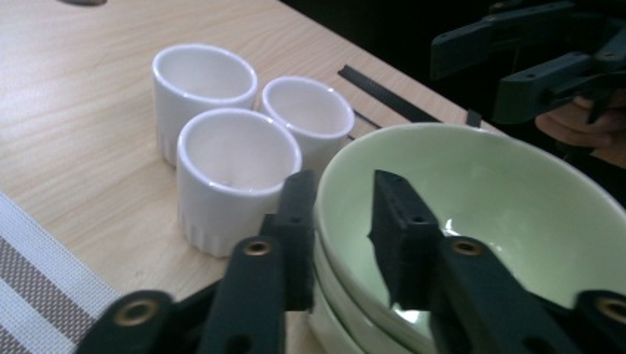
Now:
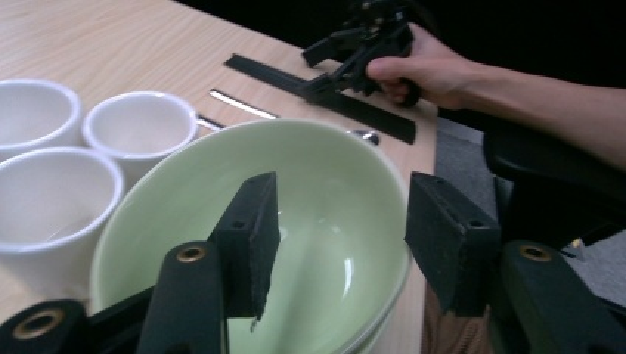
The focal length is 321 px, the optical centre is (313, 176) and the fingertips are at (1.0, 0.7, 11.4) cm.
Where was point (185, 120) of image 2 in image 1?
[343, 112]
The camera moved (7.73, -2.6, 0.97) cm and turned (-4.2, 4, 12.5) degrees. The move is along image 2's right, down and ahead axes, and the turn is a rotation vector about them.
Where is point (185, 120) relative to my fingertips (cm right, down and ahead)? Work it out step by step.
In image 1: (343, 112)
Lens distortion: small
Corrected for the turn = (343, 112) rotated by (4.2, -4, -12.5) degrees = (304, 85)
Shift in x = 304 - 185 = 119 px
Pixels from centre = 304 - 313 = -9 px
Depth = (focal length * move right - pixels from centre * move ahead) / shift = (321 * 7.73 - (-9) * 0.97) / 119 = (2481.33 - (-8.73)) / 119 = 2490.06 / 119 = 20.9 cm
Right of the camera = (x - centre x) * depth / focal length = (185 - 313) * 20.9 / 321 = -8.3 cm
Down from the camera = (y - centre y) * depth / focal length = (120 - 176) * 20.9 / 321 = -3.6 cm
Offset = (right, down, depth) - fingertips = (-8.3, -3.6, 20.9) - (1.0, 0.7, 11.4) = (-9.3, -4.3, 9.5) cm
Between the fingers? no
